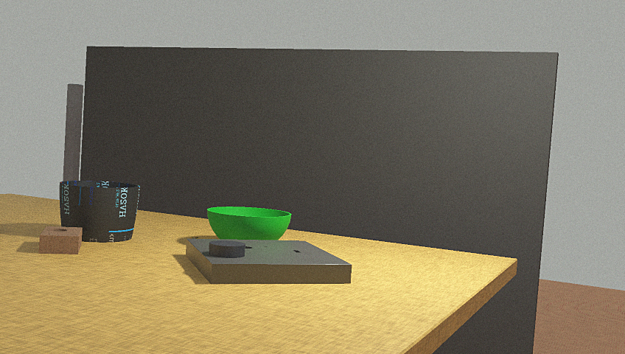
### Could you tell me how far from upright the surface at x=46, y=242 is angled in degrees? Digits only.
0

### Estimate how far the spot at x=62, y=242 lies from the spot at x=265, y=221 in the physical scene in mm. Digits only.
303

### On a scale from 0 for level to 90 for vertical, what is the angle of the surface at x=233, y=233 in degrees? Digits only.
60

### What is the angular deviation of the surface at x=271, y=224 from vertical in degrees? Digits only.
14

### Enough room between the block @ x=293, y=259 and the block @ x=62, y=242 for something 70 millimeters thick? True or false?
true

